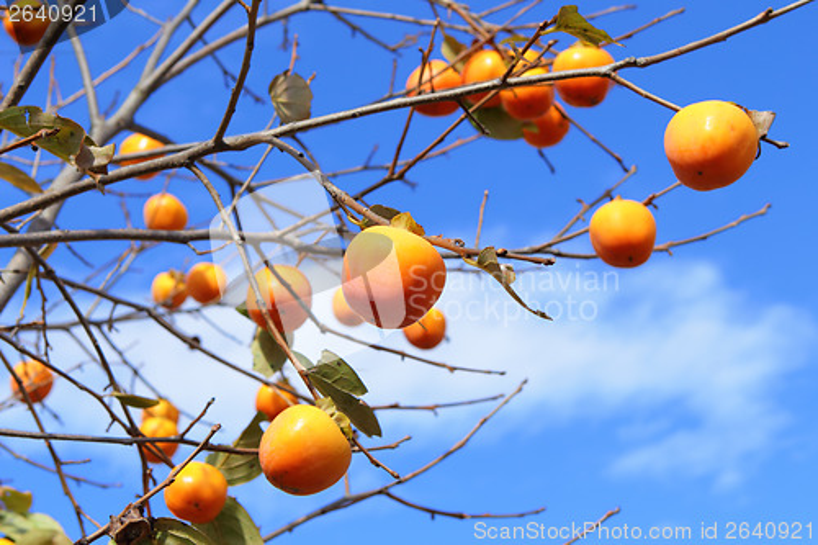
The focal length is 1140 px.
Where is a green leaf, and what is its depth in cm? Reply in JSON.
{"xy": [501, 275], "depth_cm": 75.9}
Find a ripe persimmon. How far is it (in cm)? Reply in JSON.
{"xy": [391, 275], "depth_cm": 76.2}
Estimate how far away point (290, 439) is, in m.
0.787
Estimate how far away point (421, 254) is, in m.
0.759
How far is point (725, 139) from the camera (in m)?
0.853
